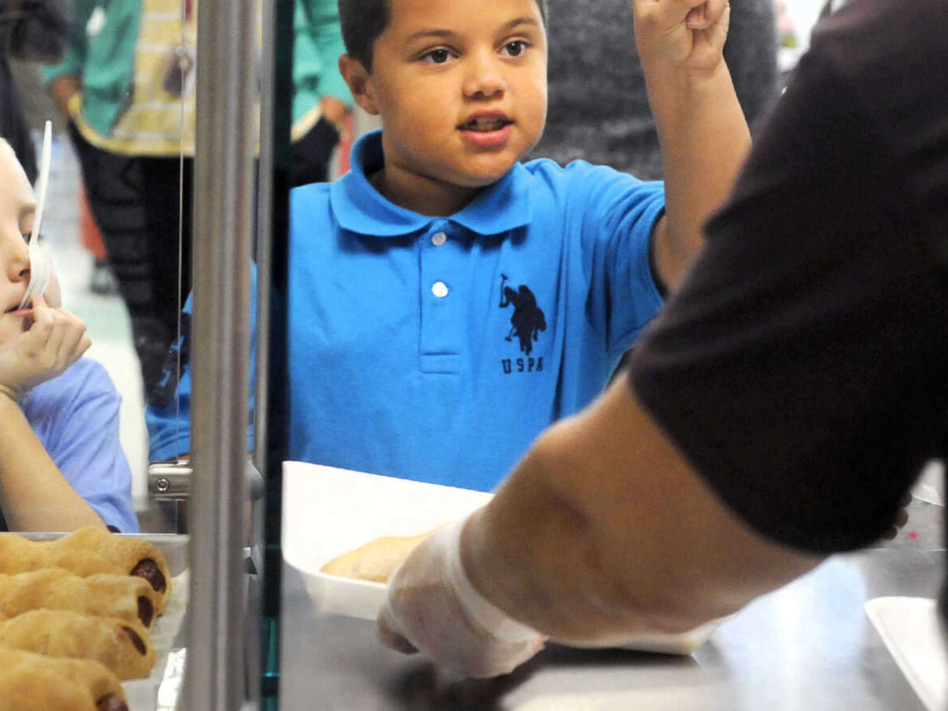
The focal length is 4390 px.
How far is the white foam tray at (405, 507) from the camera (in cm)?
263.1
